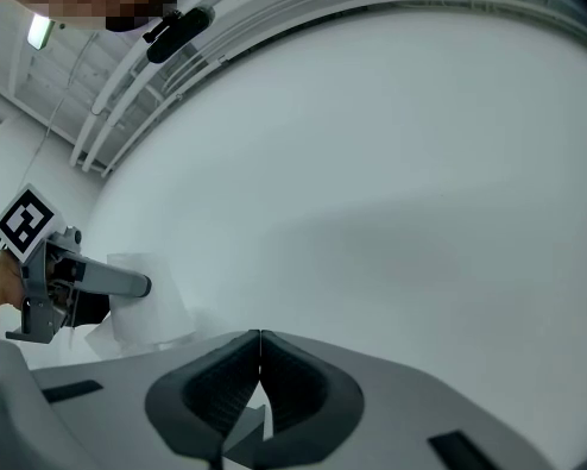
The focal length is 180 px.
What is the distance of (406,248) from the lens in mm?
167

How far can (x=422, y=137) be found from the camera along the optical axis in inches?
8.30

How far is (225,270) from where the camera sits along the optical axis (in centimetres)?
23.3

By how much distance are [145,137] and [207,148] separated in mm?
1326

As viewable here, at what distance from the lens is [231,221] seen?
0.876 feet

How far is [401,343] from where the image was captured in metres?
0.135

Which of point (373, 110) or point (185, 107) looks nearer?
point (373, 110)

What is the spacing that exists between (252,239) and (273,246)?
3.6cm

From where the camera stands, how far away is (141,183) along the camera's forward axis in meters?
0.566

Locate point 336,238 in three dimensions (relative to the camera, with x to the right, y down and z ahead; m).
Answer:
(0.048, 0.004, 0.198)

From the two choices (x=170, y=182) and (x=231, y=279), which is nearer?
(x=231, y=279)

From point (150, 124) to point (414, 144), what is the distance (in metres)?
1.695

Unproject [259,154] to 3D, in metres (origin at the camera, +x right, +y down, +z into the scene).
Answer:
(-0.060, -0.152, 0.315)

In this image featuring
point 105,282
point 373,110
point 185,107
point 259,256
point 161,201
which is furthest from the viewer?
point 185,107

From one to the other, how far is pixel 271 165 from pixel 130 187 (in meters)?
0.836

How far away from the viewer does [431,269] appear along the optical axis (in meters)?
0.151

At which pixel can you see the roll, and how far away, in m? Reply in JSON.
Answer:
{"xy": [150, 311], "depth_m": 0.155}

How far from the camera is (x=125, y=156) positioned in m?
1.217
